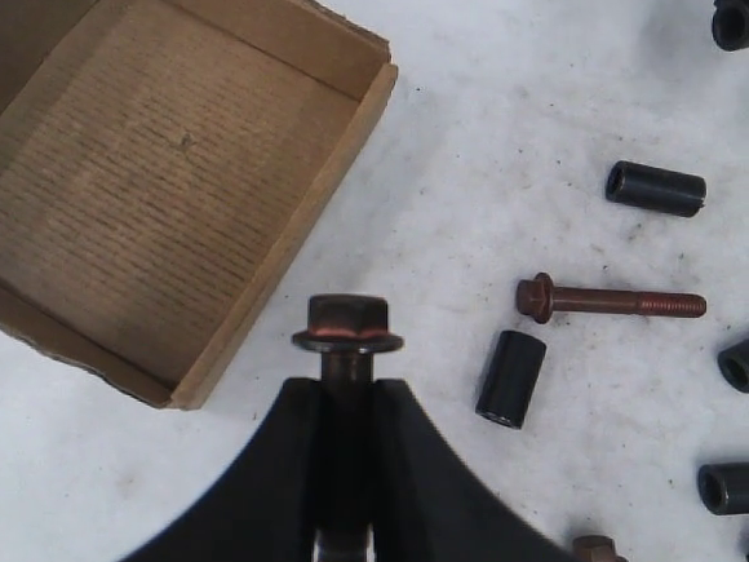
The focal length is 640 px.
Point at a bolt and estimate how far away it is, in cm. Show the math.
Position in the image: (540, 297)
Edge pixels: (515, 297), (703, 297)
Size in pixels = 703 - 515 = 188 px
Real size ≈ 7.4 cm
Distance = focal length · real size / size in pixels = 640 · 7.4 / 188 = 25.2 cm
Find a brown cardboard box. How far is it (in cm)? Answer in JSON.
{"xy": [145, 128], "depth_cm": 28.1}
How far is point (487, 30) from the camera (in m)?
0.30
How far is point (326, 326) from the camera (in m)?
0.11
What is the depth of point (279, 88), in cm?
28.6
